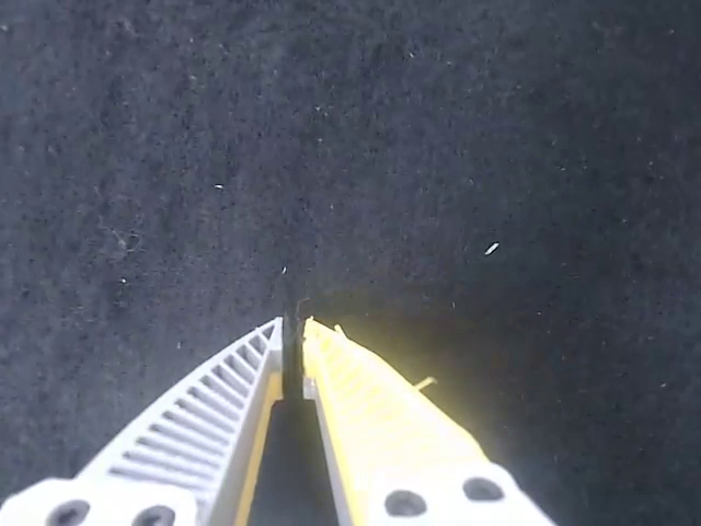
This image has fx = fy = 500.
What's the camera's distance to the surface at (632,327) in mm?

136

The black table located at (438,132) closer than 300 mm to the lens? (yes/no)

Yes

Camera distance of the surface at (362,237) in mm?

138

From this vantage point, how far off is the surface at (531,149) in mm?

141

